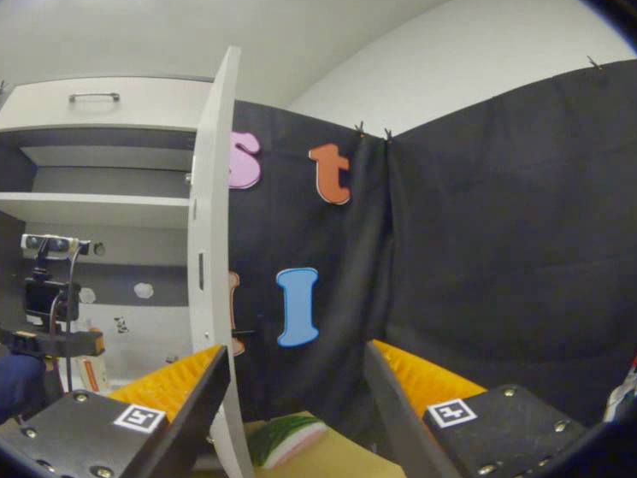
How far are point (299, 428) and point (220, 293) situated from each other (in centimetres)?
67.1

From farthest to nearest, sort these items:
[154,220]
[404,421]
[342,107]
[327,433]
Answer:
[342,107]
[327,433]
[154,220]
[404,421]

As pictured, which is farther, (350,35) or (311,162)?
(350,35)

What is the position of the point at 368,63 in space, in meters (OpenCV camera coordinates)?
(0.346, -1.228, 1.366)

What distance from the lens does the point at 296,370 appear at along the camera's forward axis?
854mm

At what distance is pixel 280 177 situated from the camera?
2.931 ft

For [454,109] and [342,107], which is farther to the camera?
[342,107]

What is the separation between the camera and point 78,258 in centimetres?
51.7

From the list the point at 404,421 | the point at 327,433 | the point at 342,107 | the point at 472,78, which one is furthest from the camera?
the point at 342,107

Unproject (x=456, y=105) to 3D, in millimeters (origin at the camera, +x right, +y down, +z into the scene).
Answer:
(608, -637, 944)

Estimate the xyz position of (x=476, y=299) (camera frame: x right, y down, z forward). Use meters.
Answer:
(0.520, 0.225, 0.772)

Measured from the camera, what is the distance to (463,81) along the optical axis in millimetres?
907

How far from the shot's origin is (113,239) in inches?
23.00

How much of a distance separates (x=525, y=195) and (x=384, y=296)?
667 mm

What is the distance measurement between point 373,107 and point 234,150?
90.7cm

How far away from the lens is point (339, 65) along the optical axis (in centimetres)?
158.6

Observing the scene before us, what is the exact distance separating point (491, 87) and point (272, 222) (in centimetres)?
108.9

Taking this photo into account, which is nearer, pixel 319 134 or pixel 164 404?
pixel 164 404

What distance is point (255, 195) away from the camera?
2.750 ft

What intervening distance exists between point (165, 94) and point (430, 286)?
101.3cm

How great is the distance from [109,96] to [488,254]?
1104 mm

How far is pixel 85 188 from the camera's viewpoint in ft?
1.675

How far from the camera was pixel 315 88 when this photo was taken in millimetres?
1770
